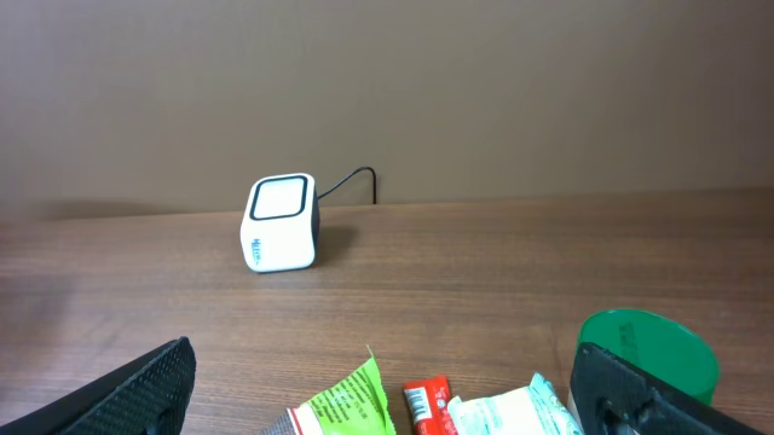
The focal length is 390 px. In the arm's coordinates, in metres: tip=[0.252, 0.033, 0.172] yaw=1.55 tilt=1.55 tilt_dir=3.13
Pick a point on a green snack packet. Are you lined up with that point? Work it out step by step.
Green snack packet: pixel (351, 405)
Where the gripper would land if lowered vertically: below the image
Error right in the image ≈ -0.041 m
Error up in the image ≈ 0.115 m
Image right, in the arm's axes = (cos(yaw), sin(yaw)) = (cos(1.55), sin(1.55)) = (0.021, 1.000)
Image up, in the arm's axes = (-sin(yaw), cos(yaw)) = (-1.000, 0.021)
Move = error right * image right + error up * image up = -0.041 * (0.021, 1.000) + 0.115 * (-1.000, 0.021) = (-0.116, -0.039) m
New position = tip + move = (0.252, 0.033) + (-0.116, -0.039) = (0.136, -0.006) m
Distance to move = sqrt((-0.116)^2 + (-0.039)^2) = 0.122 m
Lined up (within 0.02 m)? 0.122 >= 0.02, so no
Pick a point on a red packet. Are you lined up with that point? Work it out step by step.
Red packet: pixel (426, 405)
Where the gripper would land if lowered vertically: below the image
Error right in the image ≈ 0.010 m
Error up in the image ≈ 0.129 m
Image right, in the arm's axes = (cos(yaw), sin(yaw)) = (cos(1.55), sin(1.55)) = (0.021, 1.000)
Image up, in the arm's axes = (-sin(yaw), cos(yaw)) = (-1.000, 0.021)
Move = error right * image right + error up * image up = 0.010 * (0.021, 1.000) + 0.129 * (-1.000, 0.021) = (-0.129, 0.013) m
New position = tip + move = (0.252, 0.033) + (-0.129, 0.013) = (0.123, 0.046) m
Distance to move = sqrt((-0.129)^2 + 0.013^2) = 0.130 m
Lined up (within 0.02 m)? 0.130 >= 0.02, so no
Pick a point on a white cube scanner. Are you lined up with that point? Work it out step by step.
White cube scanner: pixel (281, 224)
Where the gripper would land if lowered vertically: below the image
Error right in the image ≈ -0.144 m
Error up in the image ≈ 0.358 m
Image right, in the arm's axes = (cos(yaw), sin(yaw)) = (cos(1.55), sin(1.55)) = (0.021, 1.000)
Image up, in the arm's axes = (-sin(yaw), cos(yaw)) = (-1.000, 0.021)
Move = error right * image right + error up * image up = -0.144 * (0.021, 1.000) + 0.358 * (-1.000, 0.021) = (-0.361, -0.136) m
New position = tip + move = (0.252, 0.033) + (-0.361, -0.136) = (-0.109, -0.103) m
Distance to move = sqrt((-0.361)^2 + (-0.136)^2) = 0.386 m
Lined up (within 0.02 m)? 0.386 >= 0.02, so no
